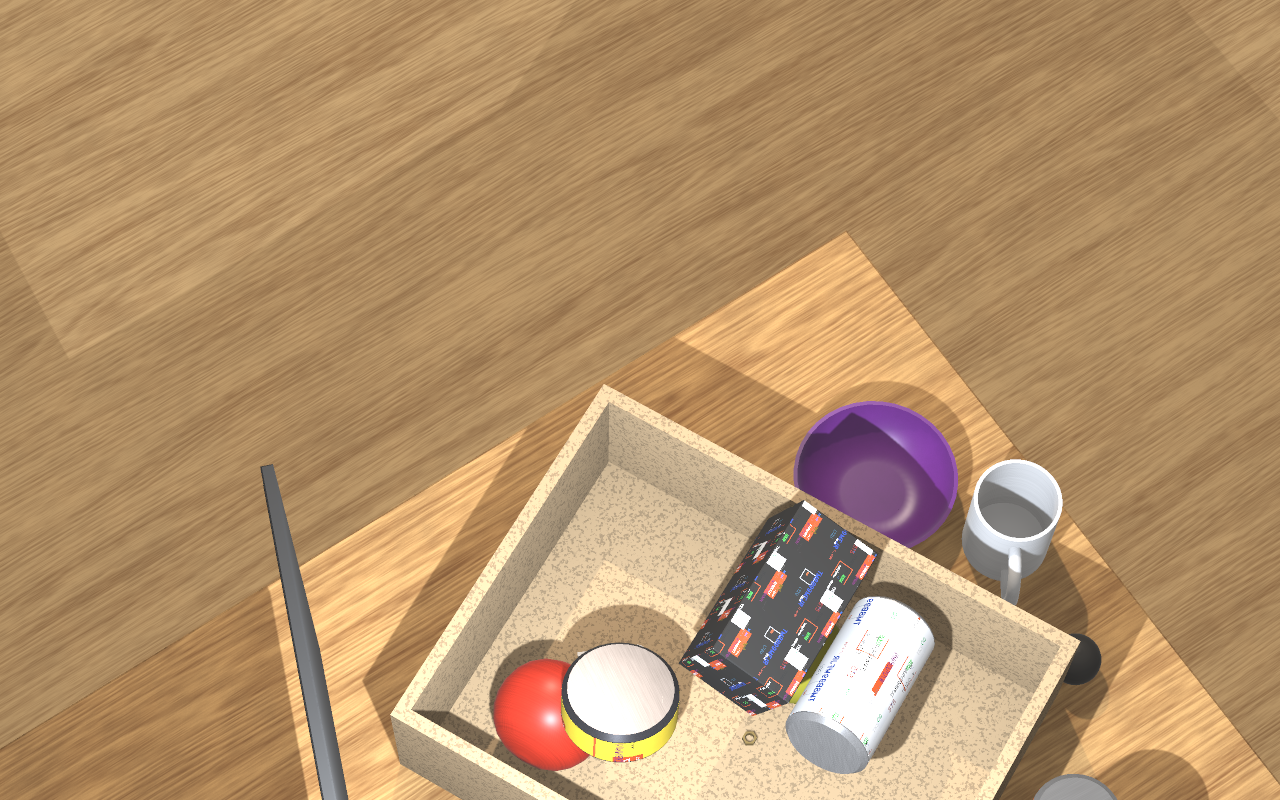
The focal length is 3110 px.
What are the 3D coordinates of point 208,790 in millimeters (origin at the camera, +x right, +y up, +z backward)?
(-322, -291, -2317)

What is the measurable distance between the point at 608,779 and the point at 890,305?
0.453 meters

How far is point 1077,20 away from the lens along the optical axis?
363.2 centimetres

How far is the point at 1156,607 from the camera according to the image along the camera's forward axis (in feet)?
10.961

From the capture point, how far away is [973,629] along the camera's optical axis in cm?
230.7

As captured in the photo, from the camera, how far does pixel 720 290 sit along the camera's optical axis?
3.486 m

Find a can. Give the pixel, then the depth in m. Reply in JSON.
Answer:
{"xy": [620, 702], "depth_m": 2.219}

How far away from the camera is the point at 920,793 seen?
91.30 inches

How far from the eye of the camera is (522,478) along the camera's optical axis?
7.940 feet

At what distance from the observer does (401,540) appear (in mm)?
2398

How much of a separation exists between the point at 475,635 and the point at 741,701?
8.08 inches

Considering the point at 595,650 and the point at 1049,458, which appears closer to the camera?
the point at 595,650

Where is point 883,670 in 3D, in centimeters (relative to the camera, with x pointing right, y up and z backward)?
(17.5, -19.5, -223.7)

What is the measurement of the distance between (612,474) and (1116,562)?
1.091 meters

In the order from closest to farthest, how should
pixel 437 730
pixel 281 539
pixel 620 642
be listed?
1. pixel 281 539
2. pixel 437 730
3. pixel 620 642

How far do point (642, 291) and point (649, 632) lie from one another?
1.157 m

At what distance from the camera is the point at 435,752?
2.238 m

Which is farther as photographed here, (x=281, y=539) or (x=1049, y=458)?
(x=1049, y=458)
